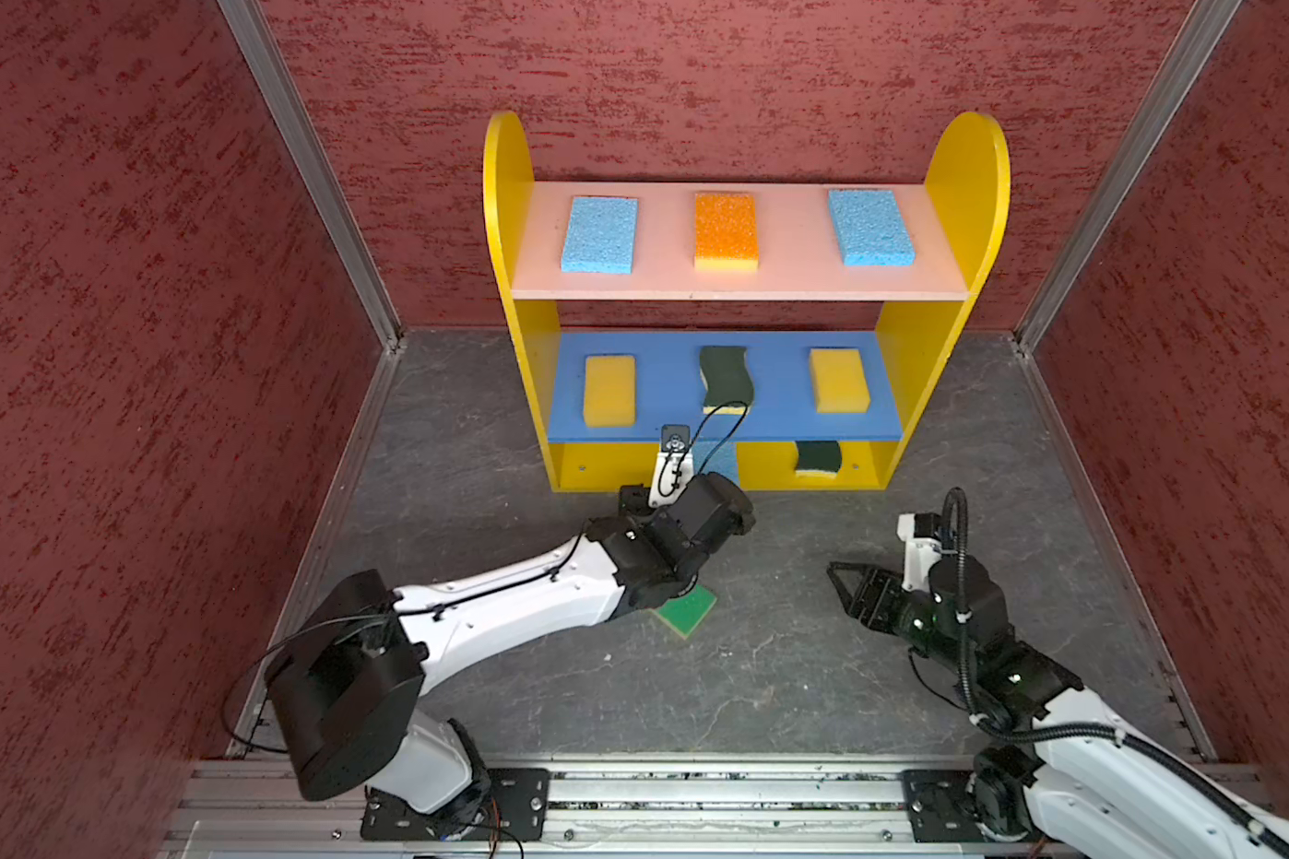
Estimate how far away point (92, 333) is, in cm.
64.2
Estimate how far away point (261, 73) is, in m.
0.879
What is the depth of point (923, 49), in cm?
86.3
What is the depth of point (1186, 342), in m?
0.889
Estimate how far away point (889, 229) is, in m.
0.757
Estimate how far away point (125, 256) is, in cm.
67.7
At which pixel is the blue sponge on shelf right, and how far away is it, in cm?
(869, 229), 75.9 cm
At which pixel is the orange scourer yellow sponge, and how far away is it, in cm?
(725, 225), 74.8 cm
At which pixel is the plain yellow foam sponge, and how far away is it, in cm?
(609, 381), 95.3 cm
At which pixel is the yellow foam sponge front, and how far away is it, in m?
(841, 385), 0.939 m
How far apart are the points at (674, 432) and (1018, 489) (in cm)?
61.9
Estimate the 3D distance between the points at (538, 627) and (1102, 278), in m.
1.021
